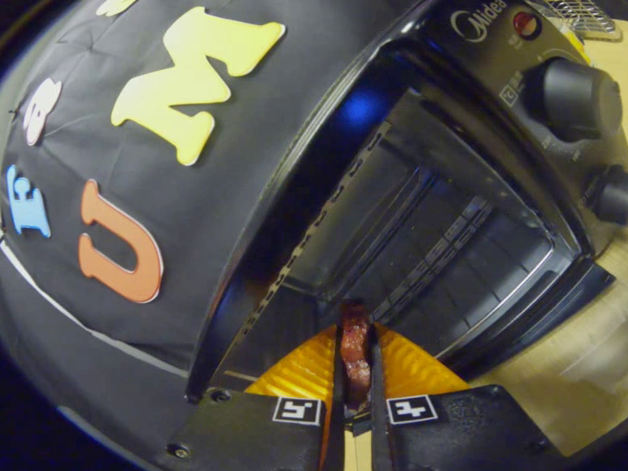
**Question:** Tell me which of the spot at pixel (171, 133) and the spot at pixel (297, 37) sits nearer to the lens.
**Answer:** spot at pixel (297, 37)

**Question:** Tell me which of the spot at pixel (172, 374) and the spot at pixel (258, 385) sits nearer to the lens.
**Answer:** spot at pixel (258, 385)

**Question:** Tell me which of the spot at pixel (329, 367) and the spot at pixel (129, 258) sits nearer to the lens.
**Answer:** spot at pixel (329, 367)

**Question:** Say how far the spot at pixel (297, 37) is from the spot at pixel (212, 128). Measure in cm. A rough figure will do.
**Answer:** 25

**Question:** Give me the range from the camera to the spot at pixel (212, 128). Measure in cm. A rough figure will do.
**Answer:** 42

